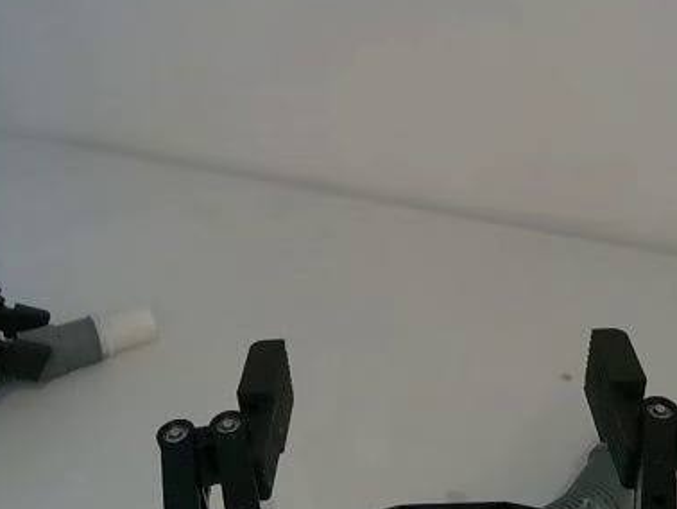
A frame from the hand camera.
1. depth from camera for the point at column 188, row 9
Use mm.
535 mm or so.
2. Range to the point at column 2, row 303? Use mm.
The point at column 2, row 303 sits about 369 mm away.
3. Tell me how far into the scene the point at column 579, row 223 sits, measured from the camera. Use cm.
It's roughly 47.2 cm from the lens.
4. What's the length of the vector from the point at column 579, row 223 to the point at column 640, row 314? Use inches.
Best guess: 3.8 in.
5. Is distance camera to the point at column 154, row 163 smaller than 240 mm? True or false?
False.
